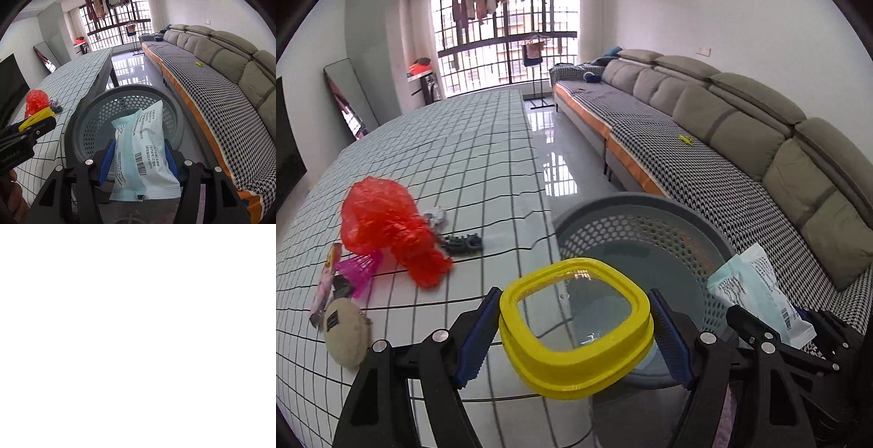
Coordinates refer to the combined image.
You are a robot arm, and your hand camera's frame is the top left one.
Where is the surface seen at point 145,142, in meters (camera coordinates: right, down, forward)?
(0.006, 0.021, 0.087)

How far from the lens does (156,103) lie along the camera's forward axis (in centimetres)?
13.0

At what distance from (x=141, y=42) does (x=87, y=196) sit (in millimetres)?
2906

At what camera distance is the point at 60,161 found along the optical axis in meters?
0.140

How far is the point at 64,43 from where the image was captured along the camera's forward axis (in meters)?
1.445

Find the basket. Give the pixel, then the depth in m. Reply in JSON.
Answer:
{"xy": [96, 120], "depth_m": 0.318}

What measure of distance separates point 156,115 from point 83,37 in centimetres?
384.1

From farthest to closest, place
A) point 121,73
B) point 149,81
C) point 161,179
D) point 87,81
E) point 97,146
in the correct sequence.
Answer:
1. point 121,73
2. point 149,81
3. point 87,81
4. point 97,146
5. point 161,179

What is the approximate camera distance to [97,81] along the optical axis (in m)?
0.363

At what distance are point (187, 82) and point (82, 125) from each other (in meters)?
0.763

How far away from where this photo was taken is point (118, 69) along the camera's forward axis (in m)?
2.245

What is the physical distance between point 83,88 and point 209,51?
1.359m

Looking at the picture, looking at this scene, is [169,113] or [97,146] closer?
[169,113]

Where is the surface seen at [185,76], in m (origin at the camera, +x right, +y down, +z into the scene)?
(0.387, -0.338, 0.767)

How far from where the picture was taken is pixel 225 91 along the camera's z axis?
0.606 m

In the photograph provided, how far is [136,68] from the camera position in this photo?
6.901 feet

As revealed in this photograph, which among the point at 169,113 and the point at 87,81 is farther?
the point at 87,81

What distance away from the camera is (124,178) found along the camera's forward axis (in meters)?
0.080
